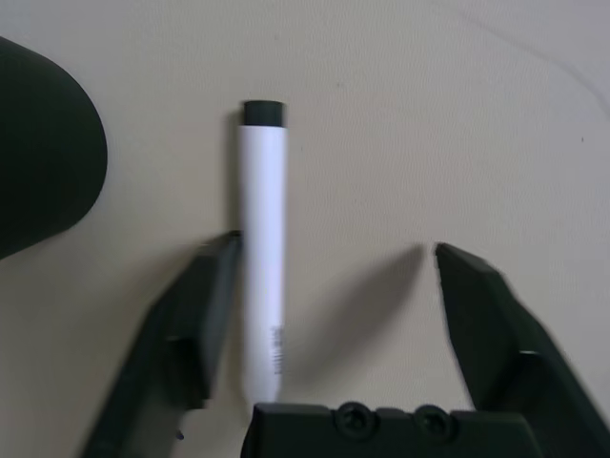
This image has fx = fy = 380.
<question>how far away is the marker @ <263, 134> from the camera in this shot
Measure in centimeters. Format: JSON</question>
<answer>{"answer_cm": 11.9}</answer>
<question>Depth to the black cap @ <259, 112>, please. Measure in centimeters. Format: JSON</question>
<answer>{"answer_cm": 11.7}</answer>
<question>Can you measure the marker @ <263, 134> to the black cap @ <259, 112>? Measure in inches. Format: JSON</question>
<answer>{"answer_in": 0.3}</answer>
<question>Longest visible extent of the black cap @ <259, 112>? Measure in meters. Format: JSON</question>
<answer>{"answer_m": 0.012}</answer>
